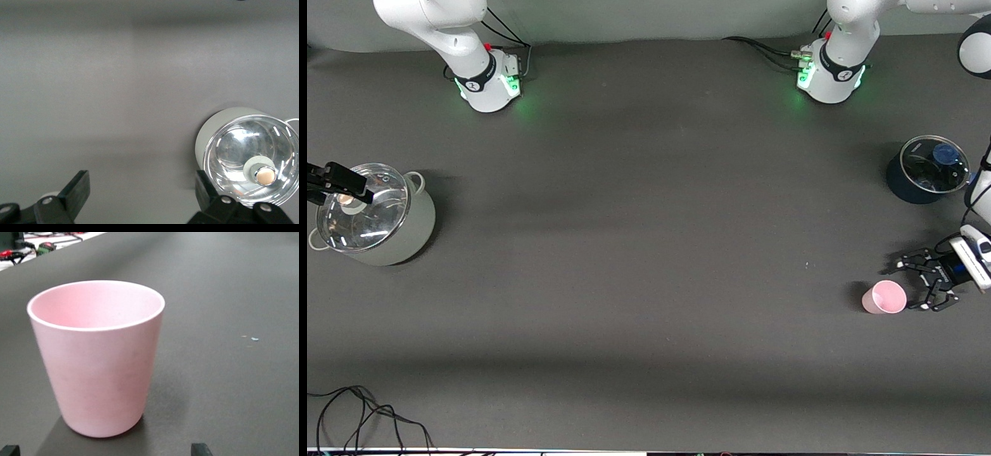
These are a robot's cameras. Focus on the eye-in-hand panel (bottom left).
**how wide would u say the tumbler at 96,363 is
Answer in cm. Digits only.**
6.5

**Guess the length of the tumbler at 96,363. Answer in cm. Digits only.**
10.0

